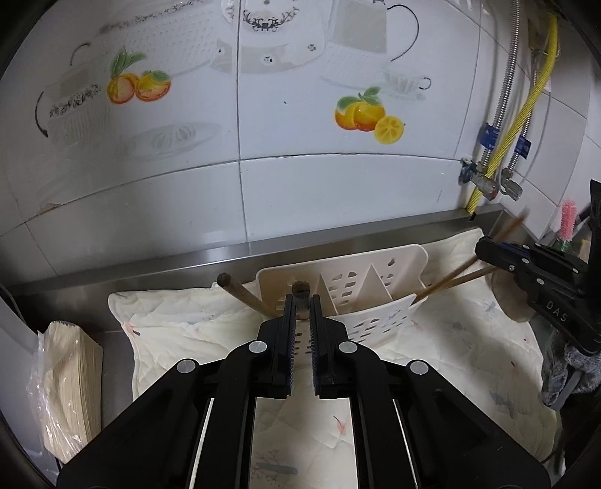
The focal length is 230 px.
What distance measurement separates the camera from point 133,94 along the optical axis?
0.132m

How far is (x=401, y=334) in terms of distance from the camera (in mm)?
321

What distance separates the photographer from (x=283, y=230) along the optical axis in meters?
0.301

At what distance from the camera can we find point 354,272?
10.22 inches

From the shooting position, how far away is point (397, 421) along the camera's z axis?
4.3 cm

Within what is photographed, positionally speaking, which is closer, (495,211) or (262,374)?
(262,374)

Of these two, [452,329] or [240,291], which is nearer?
[240,291]

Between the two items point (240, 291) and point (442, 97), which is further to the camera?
point (442, 97)

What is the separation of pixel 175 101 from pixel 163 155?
5.5 cm

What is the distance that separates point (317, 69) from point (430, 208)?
0.312 m

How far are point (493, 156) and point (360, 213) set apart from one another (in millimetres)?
326

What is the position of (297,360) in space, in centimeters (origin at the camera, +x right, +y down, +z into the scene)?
(-0.6, 14.2, 25.6)

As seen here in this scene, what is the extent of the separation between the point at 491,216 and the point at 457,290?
245mm

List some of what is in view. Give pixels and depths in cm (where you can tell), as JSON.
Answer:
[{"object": "white slotted utensil holder", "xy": [376, 297], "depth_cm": 26.7}, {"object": "wooden handle", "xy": [301, 292]}, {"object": "cream cloth", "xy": [195, 331], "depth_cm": 28.3}, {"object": "steel ledge", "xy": [188, 260], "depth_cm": 26.1}]

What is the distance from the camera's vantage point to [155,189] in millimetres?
204

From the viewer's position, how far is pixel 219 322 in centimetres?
29.6

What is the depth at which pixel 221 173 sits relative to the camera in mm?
222

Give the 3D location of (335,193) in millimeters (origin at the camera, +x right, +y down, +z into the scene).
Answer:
(42, -63, 288)
